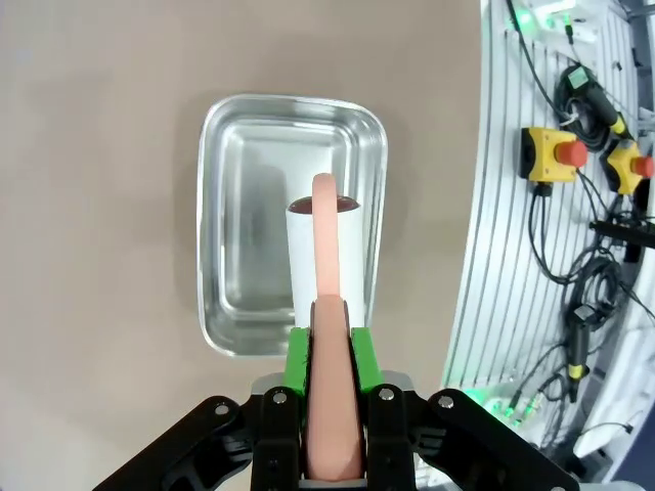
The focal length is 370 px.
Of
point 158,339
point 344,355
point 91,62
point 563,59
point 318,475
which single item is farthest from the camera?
point 563,59

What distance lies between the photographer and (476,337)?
0.559 metres

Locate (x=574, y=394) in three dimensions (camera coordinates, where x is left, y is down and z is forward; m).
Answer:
(-0.542, 0.312, 0.644)

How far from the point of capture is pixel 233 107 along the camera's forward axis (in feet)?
0.761

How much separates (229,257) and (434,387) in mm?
258

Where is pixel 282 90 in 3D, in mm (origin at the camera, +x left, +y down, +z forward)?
(35, -128, 277)

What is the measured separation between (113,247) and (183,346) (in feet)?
0.349

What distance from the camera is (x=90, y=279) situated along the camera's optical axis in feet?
0.900

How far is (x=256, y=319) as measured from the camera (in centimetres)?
30.6

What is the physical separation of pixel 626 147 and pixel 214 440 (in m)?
0.748

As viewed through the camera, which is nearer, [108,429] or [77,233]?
[77,233]

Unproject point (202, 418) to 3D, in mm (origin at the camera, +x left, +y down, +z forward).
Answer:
(35, 47, 93)

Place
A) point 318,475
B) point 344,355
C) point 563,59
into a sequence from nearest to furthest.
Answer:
1. point 318,475
2. point 344,355
3. point 563,59

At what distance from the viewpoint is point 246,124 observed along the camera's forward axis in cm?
27.3

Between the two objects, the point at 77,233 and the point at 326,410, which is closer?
the point at 326,410

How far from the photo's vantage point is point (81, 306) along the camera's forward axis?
0.277 m

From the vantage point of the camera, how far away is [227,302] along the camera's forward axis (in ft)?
0.989

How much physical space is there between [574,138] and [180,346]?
579 mm

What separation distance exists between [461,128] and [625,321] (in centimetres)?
67.1

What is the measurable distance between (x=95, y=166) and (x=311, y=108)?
0.587 feet

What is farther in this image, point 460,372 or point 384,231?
point 460,372

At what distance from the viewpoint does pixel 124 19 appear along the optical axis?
0.231m

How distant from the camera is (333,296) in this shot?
165 millimetres
